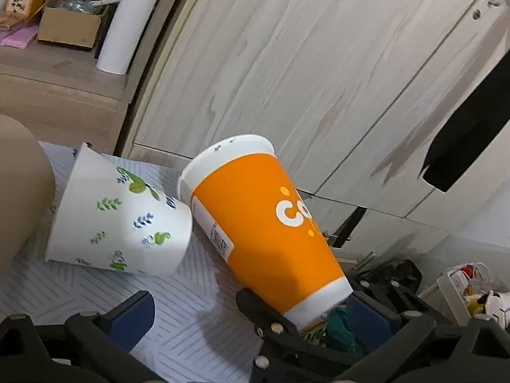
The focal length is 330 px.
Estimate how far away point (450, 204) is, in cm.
88.2
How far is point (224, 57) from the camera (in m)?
0.411
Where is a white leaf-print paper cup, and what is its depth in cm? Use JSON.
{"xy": [114, 222], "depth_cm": 16.3}
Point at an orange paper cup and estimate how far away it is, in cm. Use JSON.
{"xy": [237, 189], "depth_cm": 21.1}
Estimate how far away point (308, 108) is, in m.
0.504
